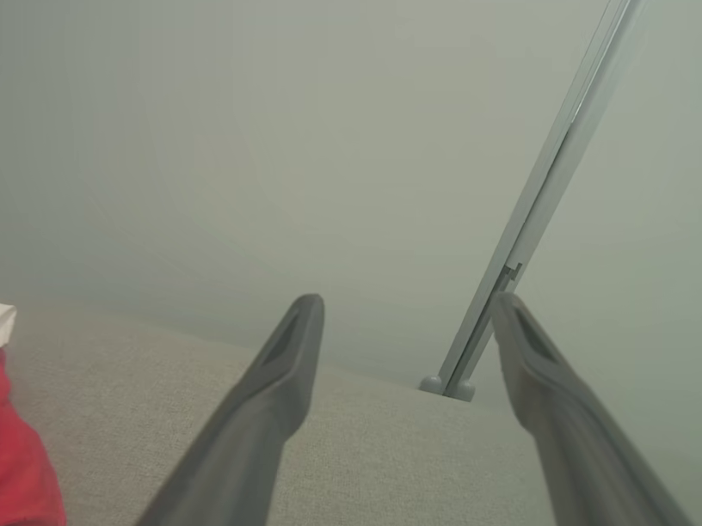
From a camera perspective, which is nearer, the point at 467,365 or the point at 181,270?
the point at 181,270

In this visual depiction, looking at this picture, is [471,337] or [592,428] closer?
[592,428]

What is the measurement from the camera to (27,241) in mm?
655

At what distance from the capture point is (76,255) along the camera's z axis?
0.667 m

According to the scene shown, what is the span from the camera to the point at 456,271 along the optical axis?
2.347 feet

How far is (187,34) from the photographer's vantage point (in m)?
0.571

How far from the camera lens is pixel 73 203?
0.640m

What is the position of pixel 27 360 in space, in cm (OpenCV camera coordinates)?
(-24.8, 7.5, 36.1)

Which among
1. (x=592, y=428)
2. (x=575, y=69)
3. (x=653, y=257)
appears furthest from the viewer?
(x=653, y=257)

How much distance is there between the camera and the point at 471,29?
1.912 feet

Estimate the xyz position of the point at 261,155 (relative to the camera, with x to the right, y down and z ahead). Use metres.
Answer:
(-0.127, -0.155, 0.631)

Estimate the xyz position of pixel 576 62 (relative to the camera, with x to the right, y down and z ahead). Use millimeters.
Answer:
(345, -311, 604)

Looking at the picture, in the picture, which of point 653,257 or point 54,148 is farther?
point 653,257

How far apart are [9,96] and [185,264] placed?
30.4cm

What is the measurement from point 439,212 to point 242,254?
0.313m

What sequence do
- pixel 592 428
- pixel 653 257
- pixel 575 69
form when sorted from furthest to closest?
1. pixel 653 257
2. pixel 575 69
3. pixel 592 428

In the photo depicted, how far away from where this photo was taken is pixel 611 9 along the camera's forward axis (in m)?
0.577

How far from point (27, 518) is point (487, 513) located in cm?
29.6

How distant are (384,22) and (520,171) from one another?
30.5 centimetres

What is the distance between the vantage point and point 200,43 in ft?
1.887

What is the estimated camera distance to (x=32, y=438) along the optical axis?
0.810 ft

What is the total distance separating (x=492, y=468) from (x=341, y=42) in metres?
0.552

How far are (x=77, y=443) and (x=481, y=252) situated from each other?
0.582m
